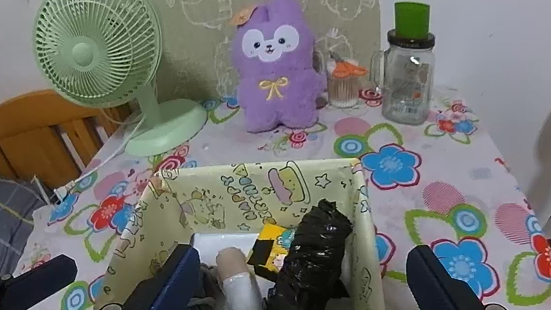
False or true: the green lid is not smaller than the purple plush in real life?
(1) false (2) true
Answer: 1
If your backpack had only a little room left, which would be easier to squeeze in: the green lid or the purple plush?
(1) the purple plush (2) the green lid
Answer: 2
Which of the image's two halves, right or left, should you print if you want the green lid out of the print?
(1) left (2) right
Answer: 1
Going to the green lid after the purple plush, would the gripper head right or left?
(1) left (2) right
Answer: 2
